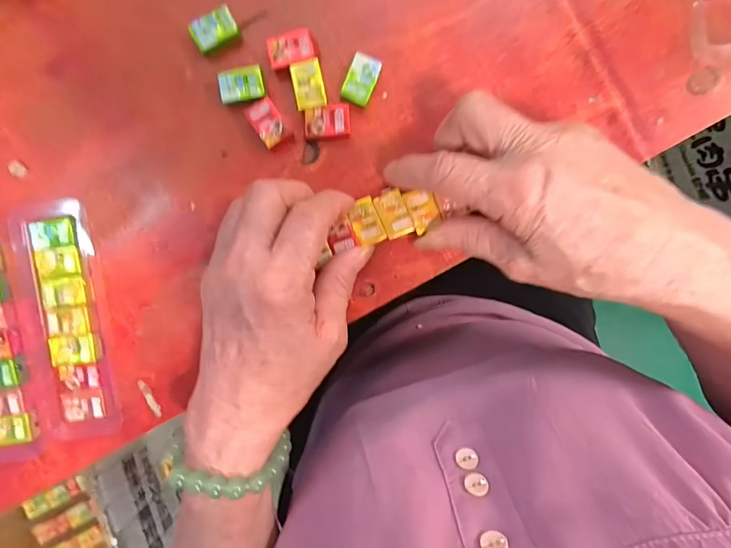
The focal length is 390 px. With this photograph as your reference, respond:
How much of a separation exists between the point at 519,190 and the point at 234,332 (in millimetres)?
141

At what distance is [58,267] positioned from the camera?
0.226 m

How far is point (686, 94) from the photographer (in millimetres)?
225

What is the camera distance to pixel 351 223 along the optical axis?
22.4 cm

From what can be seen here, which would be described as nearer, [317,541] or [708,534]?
[708,534]

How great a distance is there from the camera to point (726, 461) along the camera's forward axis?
17.5cm

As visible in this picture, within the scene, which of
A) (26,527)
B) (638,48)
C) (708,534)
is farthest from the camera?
(26,527)

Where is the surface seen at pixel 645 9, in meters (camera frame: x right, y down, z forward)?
(0.159, -0.151, 0.221)

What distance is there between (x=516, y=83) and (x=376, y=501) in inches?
9.68

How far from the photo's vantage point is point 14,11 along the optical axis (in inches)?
9.06

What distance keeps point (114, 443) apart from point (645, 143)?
366 millimetres

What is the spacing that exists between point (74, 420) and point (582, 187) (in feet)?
0.983

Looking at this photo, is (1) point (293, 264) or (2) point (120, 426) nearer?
(1) point (293, 264)

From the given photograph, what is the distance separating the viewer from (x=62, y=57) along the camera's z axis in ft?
0.751

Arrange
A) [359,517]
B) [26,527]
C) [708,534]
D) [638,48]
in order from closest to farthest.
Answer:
[708,534], [359,517], [638,48], [26,527]

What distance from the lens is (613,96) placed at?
0.226 metres

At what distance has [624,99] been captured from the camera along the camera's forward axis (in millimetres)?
225

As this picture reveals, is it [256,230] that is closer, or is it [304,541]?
[256,230]

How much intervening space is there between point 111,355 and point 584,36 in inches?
13.28

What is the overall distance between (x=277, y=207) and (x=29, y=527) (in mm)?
692

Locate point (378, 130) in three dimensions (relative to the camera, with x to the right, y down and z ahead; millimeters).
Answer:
(8, -85, 230)

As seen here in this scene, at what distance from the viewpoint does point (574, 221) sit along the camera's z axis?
16.5cm

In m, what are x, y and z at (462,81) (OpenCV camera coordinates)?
(0.057, -0.112, 0.226)
